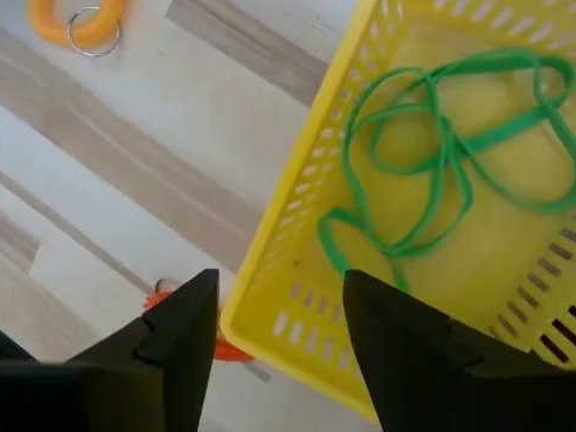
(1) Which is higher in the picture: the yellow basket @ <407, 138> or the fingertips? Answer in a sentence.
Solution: The yellow basket @ <407, 138> is higher in the picture.
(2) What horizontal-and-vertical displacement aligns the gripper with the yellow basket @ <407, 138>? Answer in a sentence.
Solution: I'd say 5.8 centimetres to the right and 2.9 centimetres up.
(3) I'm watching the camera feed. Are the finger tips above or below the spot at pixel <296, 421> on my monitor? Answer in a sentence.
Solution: The finger tips appear above the spot at pixel <296, 421> in the picture.
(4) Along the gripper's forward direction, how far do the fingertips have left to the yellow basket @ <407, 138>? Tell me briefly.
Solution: 7.2 centimetres or so.
